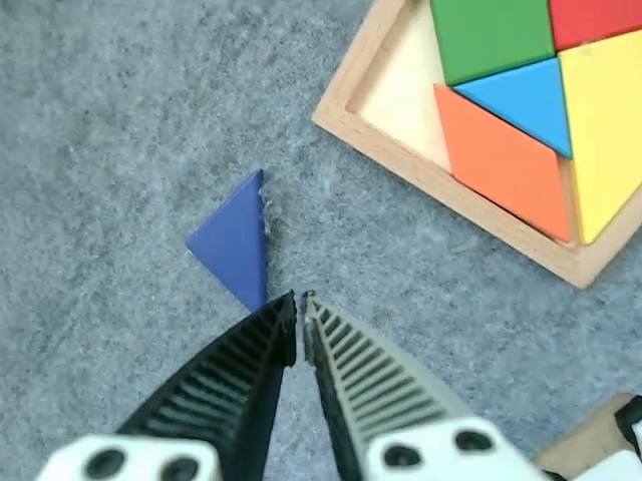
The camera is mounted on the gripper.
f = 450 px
The distance between the lens and pixel x=181, y=290 is 21.0 cm.
Pixel x=138, y=431 and pixel x=221, y=38 sit about 14.8 cm from each other.
From where the picture was taken, pixel x=315, y=32 is about 16.9 cm away.
From the lens, pixel x=221, y=38 is about 17.6 cm away.
The image puts pixel x=138, y=431 at a depth of 8.0 cm.
Relative to the camera, pixel x=431, y=81 sits at a depth of 16.4 cm.
